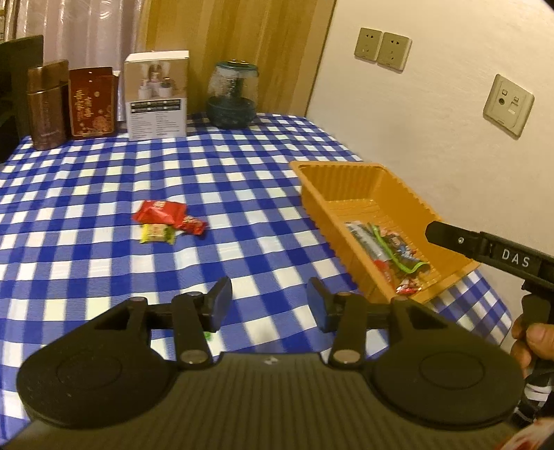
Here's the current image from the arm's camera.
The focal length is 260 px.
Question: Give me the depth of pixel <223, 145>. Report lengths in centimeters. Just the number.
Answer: 53.0

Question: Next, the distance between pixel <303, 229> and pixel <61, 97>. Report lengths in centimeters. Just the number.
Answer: 57.6

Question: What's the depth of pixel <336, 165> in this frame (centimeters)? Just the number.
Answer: 41.8

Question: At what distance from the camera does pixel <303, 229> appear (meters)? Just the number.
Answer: 0.378

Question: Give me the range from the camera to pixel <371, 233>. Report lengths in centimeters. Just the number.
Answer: 36.2

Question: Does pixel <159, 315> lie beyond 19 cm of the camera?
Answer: no

